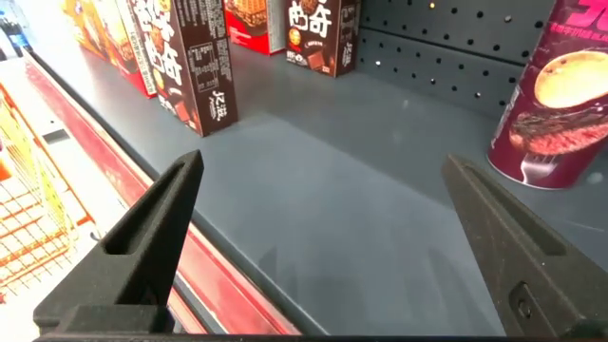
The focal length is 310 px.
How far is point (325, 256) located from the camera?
0.207 meters

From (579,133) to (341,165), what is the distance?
0.174 metres

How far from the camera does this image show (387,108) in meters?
0.356

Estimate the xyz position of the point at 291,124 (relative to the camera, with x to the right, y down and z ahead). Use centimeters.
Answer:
(-1.2, -4.8, 32.9)

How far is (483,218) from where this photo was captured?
9.6 cm

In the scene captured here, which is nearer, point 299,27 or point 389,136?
point 389,136

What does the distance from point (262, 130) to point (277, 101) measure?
2.46 inches

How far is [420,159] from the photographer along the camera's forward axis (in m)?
0.286

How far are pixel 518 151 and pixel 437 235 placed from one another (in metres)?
0.105

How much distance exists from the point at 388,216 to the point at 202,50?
7.97 inches

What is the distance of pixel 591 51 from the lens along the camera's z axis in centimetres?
19.4

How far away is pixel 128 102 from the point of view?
368mm

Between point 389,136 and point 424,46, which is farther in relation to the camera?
point 424,46

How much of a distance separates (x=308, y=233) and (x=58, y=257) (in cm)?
128.8

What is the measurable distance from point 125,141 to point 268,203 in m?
0.175

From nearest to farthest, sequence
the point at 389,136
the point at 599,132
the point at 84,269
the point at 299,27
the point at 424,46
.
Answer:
the point at 84,269 → the point at 599,132 → the point at 389,136 → the point at 424,46 → the point at 299,27

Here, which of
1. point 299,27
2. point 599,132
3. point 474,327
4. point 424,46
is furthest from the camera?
point 299,27

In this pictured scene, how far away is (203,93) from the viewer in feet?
0.926

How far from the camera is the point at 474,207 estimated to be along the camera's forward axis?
0.330ft

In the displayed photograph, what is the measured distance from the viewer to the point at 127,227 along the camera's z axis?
84 mm

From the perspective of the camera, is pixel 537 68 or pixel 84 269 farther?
pixel 537 68

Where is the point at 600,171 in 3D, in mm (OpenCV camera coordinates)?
(261, 1, 270)

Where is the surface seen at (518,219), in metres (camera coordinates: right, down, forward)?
(0.063, 0.014, 0.090)
